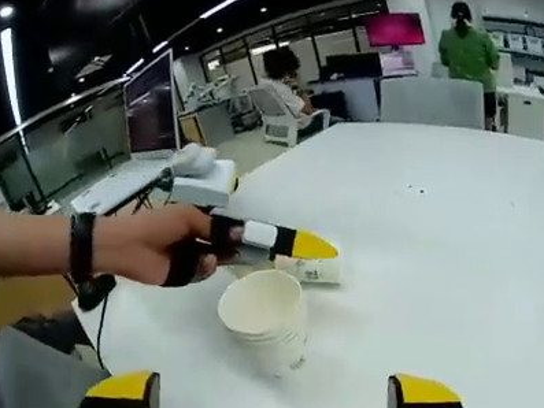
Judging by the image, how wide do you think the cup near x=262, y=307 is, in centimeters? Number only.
6.5
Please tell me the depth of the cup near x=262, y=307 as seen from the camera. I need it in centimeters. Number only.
26.5
